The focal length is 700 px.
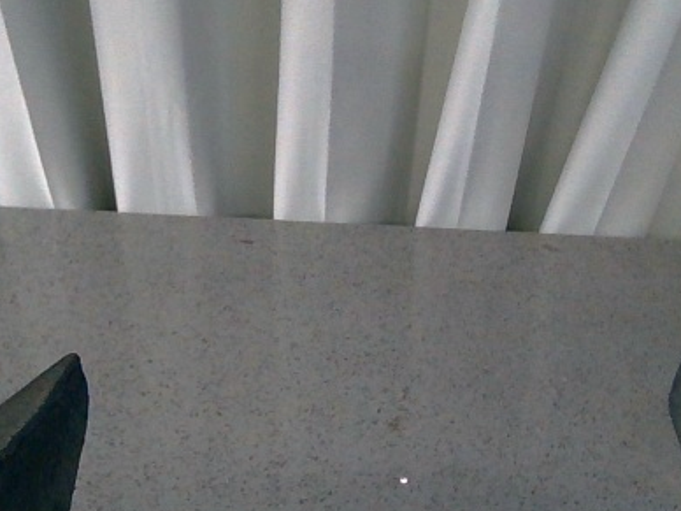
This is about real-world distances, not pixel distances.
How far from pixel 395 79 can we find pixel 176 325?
28.4 cm

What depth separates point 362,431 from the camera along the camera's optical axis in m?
0.457

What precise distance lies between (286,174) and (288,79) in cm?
9.6

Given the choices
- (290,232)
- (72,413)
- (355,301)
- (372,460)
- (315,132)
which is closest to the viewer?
(72,413)

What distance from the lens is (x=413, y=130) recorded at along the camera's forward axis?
2.161 feet

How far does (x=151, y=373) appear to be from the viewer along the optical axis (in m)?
0.492

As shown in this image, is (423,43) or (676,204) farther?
(676,204)

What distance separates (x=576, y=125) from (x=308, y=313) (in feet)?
0.969

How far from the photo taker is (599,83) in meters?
0.595

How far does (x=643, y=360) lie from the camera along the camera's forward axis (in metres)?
0.529

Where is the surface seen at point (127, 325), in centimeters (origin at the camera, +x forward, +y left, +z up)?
(53.3, 16.4, -5.4)

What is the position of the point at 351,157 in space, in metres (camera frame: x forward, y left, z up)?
(0.640, -0.010, 0.090)

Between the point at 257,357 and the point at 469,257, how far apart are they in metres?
0.229

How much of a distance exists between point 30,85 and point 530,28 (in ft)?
1.371

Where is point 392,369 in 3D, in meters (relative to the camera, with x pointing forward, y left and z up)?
(0.507, -0.037, -0.081)

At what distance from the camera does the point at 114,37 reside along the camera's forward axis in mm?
563

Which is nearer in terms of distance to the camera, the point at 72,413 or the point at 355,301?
the point at 72,413

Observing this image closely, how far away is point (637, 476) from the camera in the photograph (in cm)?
43.9

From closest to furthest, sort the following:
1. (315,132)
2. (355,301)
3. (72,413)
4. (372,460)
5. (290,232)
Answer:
(72,413) < (372,460) < (355,301) < (315,132) < (290,232)

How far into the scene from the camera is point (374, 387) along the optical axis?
1.615 ft

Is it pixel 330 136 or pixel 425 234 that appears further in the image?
pixel 425 234

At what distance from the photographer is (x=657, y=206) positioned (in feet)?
2.231

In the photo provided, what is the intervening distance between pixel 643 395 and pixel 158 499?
0.332 metres
